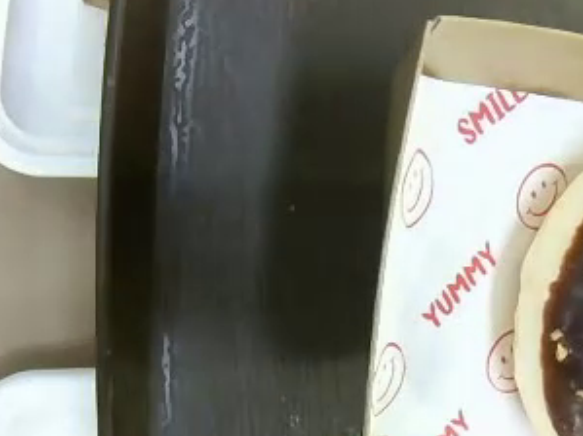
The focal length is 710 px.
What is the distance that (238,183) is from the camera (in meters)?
0.205

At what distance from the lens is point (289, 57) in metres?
0.204

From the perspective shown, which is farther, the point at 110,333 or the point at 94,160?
the point at 94,160

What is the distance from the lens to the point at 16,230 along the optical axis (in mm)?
366

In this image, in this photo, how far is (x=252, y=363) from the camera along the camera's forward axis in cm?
21.5

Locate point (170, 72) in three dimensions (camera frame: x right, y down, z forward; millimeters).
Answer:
(-34, -41, 192)

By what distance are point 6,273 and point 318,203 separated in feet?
0.744

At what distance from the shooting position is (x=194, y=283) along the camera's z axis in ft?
0.672

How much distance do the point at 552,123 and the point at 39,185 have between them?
27.8cm

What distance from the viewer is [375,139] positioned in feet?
0.718

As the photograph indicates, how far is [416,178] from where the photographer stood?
0.168m

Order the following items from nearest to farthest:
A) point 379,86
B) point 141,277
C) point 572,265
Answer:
point 572,265, point 141,277, point 379,86

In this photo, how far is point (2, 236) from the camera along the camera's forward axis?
36.3cm

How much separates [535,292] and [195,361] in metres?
0.102

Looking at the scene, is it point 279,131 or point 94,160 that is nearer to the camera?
point 279,131

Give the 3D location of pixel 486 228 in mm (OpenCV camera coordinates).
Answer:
(49, 2, 173)

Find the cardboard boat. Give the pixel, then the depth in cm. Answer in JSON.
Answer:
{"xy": [439, 67], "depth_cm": 16.6}

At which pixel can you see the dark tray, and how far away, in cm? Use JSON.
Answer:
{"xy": [234, 102], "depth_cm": 20.1}

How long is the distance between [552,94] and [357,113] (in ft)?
0.201
